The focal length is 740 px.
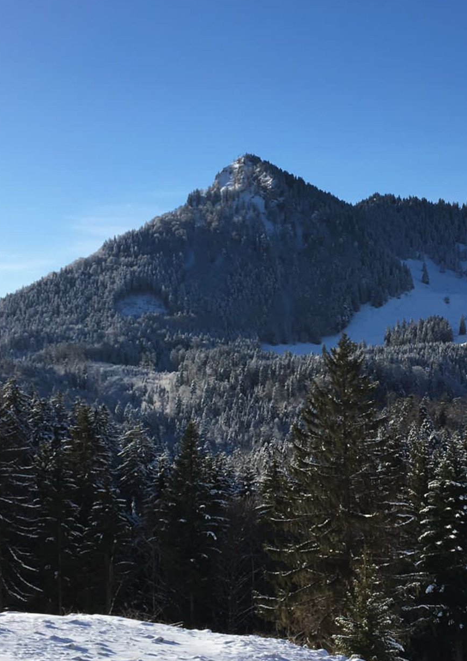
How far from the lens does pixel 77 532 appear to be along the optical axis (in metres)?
35.9

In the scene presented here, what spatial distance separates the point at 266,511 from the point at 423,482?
9068mm

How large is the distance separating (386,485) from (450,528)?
1053cm

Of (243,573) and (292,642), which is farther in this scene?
(243,573)

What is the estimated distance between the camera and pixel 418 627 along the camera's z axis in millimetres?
32301

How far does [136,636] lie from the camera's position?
1457 centimetres

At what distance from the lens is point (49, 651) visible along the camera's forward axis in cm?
1212

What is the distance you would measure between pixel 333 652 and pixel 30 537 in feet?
63.9

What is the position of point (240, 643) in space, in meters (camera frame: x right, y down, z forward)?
(0.18, 6.42, 15.07)

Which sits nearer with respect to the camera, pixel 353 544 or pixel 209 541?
pixel 353 544

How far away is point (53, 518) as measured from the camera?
35.5 metres

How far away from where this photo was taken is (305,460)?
24.0 meters

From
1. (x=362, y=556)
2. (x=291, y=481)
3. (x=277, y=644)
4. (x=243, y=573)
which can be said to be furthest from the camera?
(x=243, y=573)

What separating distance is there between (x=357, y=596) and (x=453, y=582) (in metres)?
15.8

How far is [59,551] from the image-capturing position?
35460 mm

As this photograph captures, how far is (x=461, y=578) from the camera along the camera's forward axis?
3217 centimetres

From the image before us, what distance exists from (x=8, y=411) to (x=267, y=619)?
16.3 meters

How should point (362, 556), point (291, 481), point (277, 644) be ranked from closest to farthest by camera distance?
point (277, 644) → point (362, 556) → point (291, 481)

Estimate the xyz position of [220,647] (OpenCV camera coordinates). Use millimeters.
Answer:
(-229, 6220, 14446)

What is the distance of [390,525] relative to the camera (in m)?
22.8

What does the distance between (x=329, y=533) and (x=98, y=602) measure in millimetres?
19205

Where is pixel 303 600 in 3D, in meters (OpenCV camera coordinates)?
(2.25, 8.59, 23.15)

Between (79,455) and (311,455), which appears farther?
(79,455)
